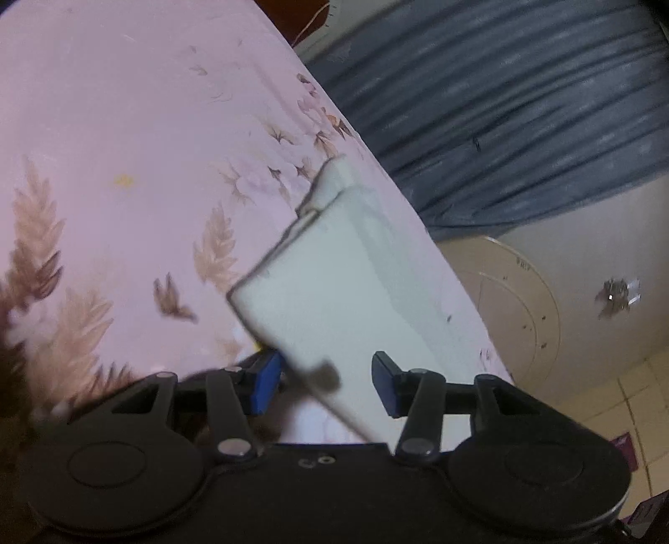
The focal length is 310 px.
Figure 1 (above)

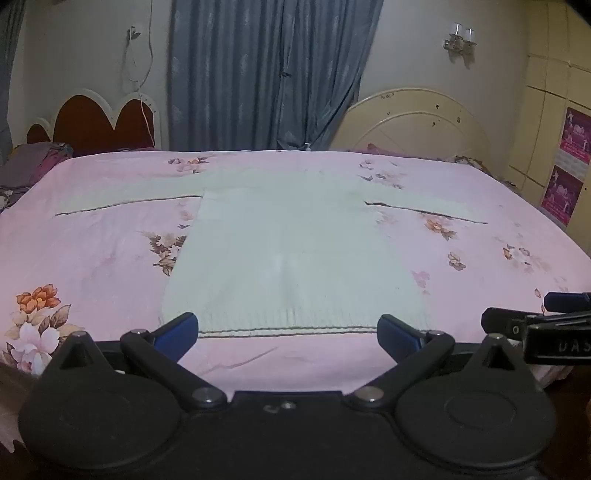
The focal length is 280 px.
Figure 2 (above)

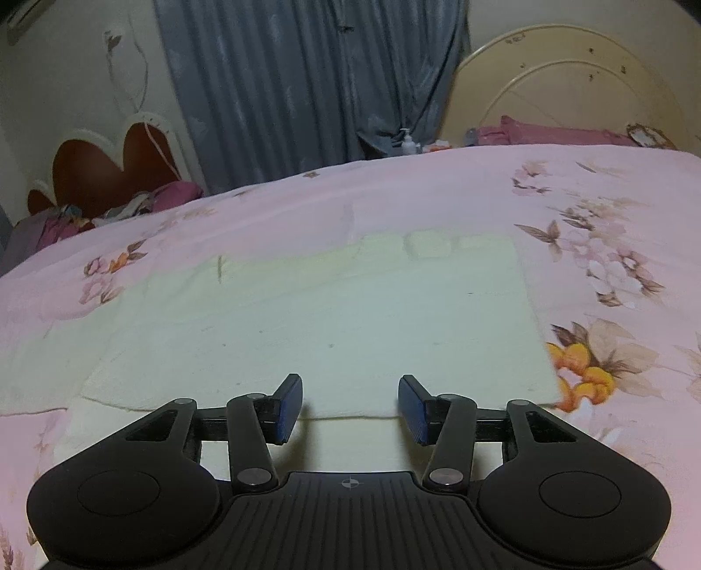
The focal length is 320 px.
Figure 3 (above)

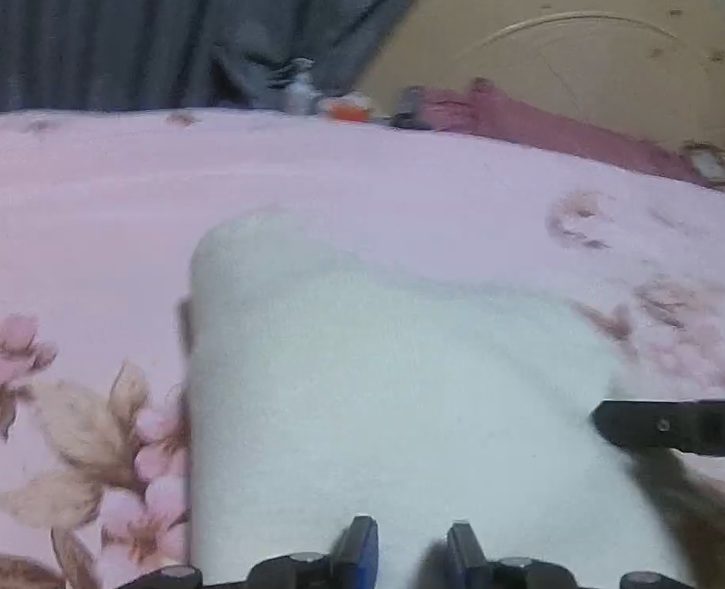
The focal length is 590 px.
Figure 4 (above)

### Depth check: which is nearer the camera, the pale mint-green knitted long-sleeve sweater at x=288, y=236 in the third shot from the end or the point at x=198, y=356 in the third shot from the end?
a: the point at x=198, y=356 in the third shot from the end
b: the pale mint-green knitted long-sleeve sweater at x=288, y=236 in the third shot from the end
a

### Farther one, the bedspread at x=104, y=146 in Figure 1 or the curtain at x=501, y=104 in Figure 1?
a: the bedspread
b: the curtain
b

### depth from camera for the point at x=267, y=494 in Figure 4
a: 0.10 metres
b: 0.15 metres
b

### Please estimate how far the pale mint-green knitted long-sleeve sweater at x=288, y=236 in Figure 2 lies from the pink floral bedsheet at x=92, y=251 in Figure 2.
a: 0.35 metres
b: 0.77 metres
a

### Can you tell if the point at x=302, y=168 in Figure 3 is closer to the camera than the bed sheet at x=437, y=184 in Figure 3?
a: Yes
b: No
b

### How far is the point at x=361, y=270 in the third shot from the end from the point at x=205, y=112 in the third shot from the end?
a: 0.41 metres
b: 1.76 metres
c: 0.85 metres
b

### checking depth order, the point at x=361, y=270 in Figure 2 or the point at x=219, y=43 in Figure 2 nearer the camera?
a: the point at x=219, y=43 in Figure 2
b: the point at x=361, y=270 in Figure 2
b

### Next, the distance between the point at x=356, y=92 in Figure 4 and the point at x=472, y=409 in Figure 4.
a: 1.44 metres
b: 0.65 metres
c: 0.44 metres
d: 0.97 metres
a

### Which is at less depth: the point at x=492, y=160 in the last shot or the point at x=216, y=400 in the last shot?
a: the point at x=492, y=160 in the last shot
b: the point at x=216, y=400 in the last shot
b

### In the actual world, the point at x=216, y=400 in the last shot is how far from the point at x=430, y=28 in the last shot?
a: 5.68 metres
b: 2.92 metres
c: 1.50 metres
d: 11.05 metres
c

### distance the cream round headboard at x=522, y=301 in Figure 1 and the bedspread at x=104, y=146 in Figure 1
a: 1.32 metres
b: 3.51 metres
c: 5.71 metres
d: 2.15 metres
d

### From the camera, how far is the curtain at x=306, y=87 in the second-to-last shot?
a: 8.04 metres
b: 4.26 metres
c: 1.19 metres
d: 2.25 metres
c

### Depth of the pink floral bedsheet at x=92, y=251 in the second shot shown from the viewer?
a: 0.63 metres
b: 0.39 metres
b

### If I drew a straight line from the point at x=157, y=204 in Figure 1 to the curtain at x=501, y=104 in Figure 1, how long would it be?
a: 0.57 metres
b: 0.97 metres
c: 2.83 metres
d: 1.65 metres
d

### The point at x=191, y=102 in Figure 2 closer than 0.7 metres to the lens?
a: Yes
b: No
b

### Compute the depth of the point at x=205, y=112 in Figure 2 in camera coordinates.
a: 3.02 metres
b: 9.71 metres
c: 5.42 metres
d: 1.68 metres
d

